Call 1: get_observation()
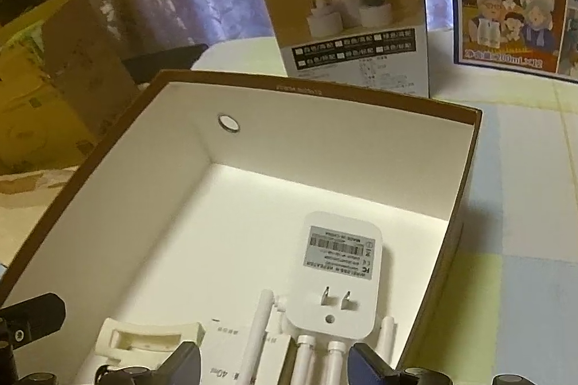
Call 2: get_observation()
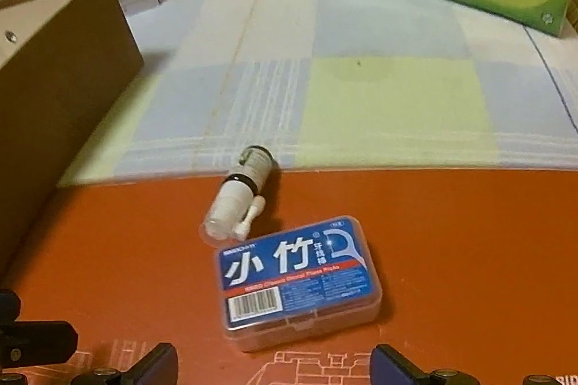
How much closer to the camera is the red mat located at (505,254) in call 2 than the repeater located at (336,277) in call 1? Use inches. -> 1.5 in
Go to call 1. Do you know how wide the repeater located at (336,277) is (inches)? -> Around 2.2 in
